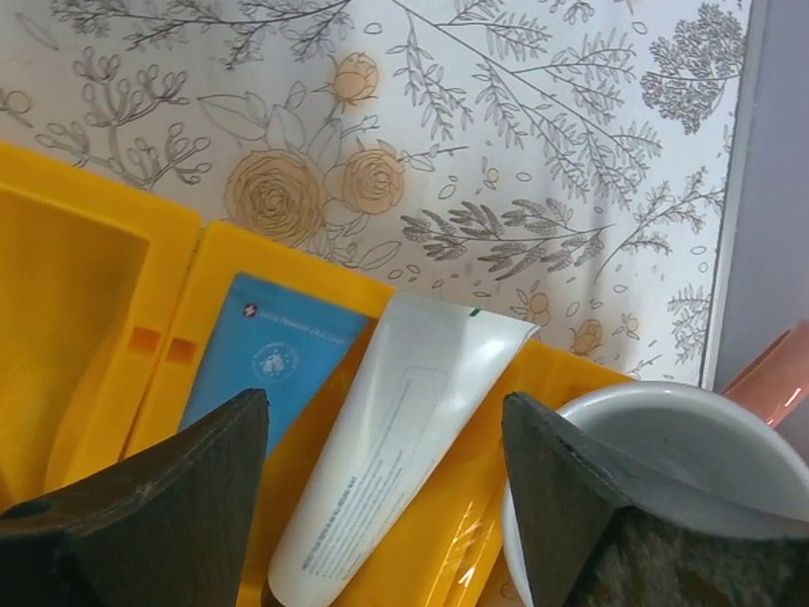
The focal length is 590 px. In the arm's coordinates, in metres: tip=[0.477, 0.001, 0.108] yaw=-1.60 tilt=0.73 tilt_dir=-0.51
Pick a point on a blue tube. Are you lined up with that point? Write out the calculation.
Blue tube: at (282, 338)
Spot straight below the gripper: (336, 361)
Gap right in the picture ≈ -0.017 m
Gap up in the picture ≈ 0.010 m
Picture right, in the arm's axes = (cos(yaw), sin(yaw)) = (cos(-1.60), sin(-1.60)) = (-0.029, -1.000)
Picture up, in the arm's axes = (-sin(yaw), cos(yaw)) = (1.000, -0.029)
Move = gap right × picture right + gap up × picture up = -0.017 × (-0.029, -1.000) + 0.010 × (1.000, -0.029) = (0.010, 0.017) m
Target = tip + move = (0.477, 0.001) + (0.010, 0.017) = (0.487, 0.018) m
Length of the move = √(0.010² + 0.017²) = 0.01972 m
Lined up (within 0.02 m)? 0.01972 < 0.02, so yes
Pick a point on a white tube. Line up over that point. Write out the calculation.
White tube: at (442, 346)
Spot straight below the gripper: (336, 361)
Gap right in the picture ≈ 0.028 m
Gap up in the picture ≈ 0.007 m
Picture right, in the arm's axes = (cos(yaw), sin(yaw)) = (cos(-1.60), sin(-1.60)) = (-0.029, -1.000)
Picture up, in the arm's axes = (-sin(yaw), cos(yaw)) = (1.000, -0.029)
Move = gap right × picture right + gap up × picture up = 0.028 × (-0.029, -1.000) + 0.007 × (1.000, -0.029) = (0.006, -0.028) m
Target = tip + move = (0.477, 0.001) + (0.006, -0.028) = (0.483, -0.027) m
Length of the move = √(0.006² + (-0.028)²) = 0.029 m
Lined up before the move (within 0.02 m)? 0.029 ≥ 0.02, so no
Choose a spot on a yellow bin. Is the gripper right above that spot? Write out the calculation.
Yellow bin: at (15, 290)
Spot straight below the gripper: (336, 361)
Gap right in the picture ≈ -0.096 m
Gap up in the picture ≈ 0.021 m
Picture right, in the arm's axes = (cos(yaw), sin(yaw)) = (cos(-1.60), sin(-1.60)) = (-0.029, -1.000)
Picture up, in the arm's axes = (-sin(yaw), cos(yaw)) = (1.000, -0.029)
Move = gap right × picture right + gap up × picture up = -0.096 × (-0.029, -1.000) + 0.021 × (1.000, -0.029) = (0.024, 0.095) m
Target = tip + move = (0.477, 0.001) + (0.024, 0.095) = (0.501, 0.096) m
Length of the move = √(0.024² + 0.095²) = 0.098 m
Lined up (within 0.02 m)? 0.098 ≥ 0.02, so no
